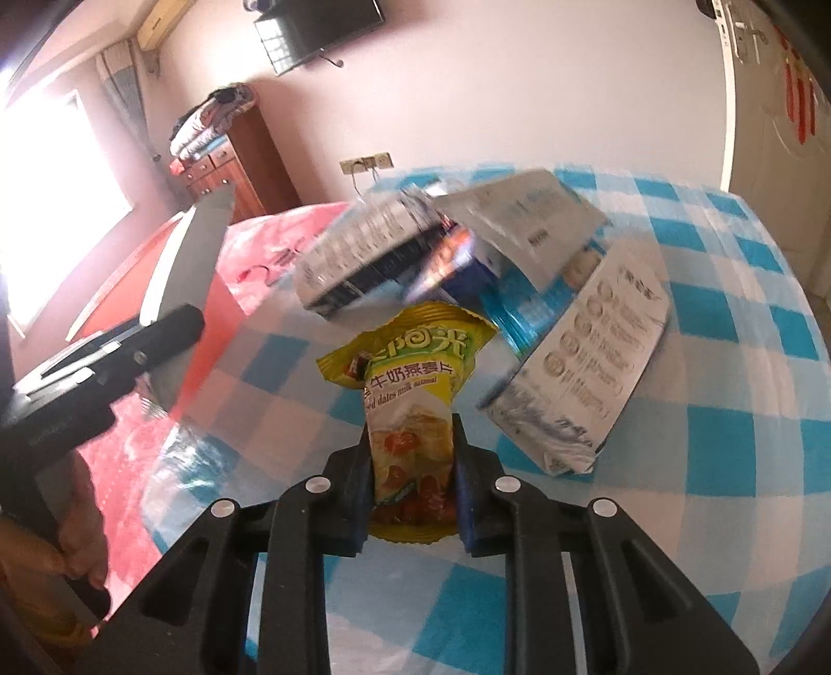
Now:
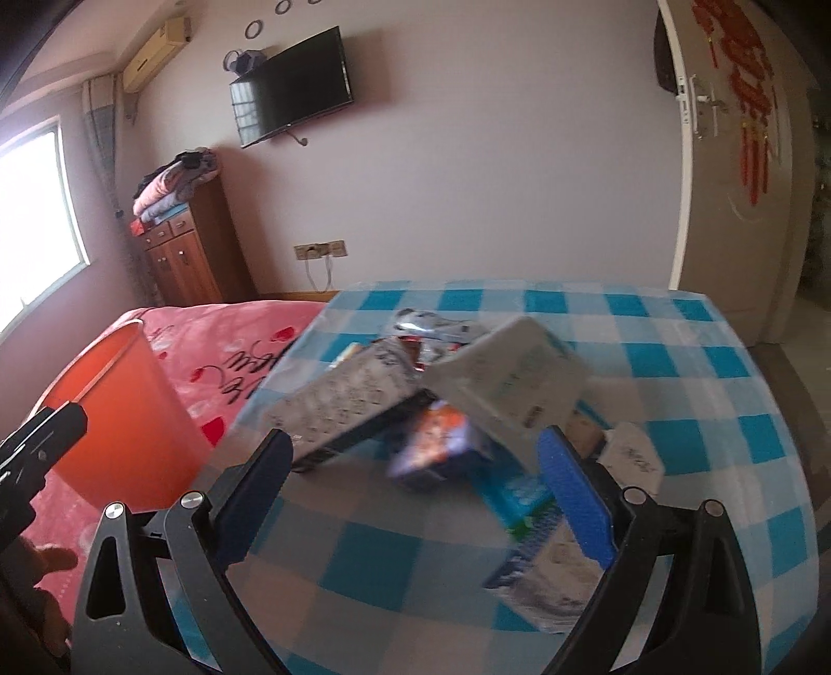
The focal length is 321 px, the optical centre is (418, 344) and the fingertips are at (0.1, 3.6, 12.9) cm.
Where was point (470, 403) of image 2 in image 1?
[476, 222]
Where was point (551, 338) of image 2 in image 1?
[565, 187]
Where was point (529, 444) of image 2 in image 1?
[535, 261]
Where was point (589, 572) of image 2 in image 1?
[590, 393]
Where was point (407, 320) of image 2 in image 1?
[436, 187]
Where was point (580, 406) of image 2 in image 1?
[592, 244]
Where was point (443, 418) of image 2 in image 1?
[453, 242]
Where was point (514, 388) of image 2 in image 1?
[522, 215]
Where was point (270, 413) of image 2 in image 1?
[301, 264]
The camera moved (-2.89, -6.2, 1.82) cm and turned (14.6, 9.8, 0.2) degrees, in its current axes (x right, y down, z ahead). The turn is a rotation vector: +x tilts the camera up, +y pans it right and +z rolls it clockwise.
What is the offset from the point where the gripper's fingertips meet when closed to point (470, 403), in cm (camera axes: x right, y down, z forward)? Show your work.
In image 1: (476, 222)
Lens distortion: too large to triangulate
Depth ≈ 18.8 cm
Right of the camera ≈ 3.1 cm
Down from the camera ≈ 3.6 cm
From the fingertips = (right, down, depth) - fingertips = (3.1, 3.6, 18.8) - (0.1, 3.6, 12.9) = (3.0, 0.0, 5.9) cm
Would the fingertips close on that exact spot? no
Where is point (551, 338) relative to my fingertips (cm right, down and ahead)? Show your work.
In image 1: (565, 187)
Lens distortion: too large to triangulate
Depth ≈ 24.0 cm
Right of the camera ≈ 10.6 cm
Down from the camera ≈ -0.4 cm
From the fingertips = (right, down, depth) - fingertips = (10.6, -0.4, 24.0) - (0.1, 3.6, 12.9) = (10.5, -4.0, 11.1) cm
Would the fingertips close on that exact spot? no
